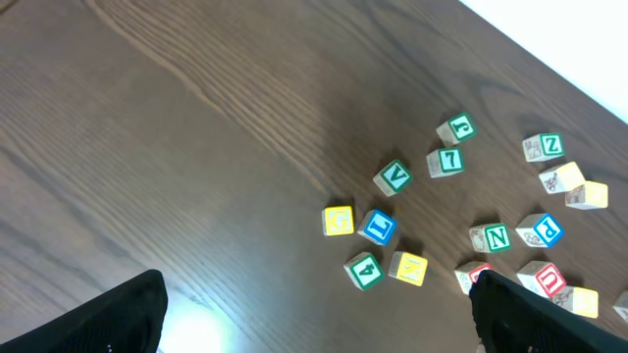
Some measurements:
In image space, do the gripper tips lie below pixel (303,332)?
no
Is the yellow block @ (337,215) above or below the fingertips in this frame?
above
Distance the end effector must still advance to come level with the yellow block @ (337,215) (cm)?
22.8 cm
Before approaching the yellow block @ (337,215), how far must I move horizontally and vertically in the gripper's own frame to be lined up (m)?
0.023 m to the right / 0.121 m down
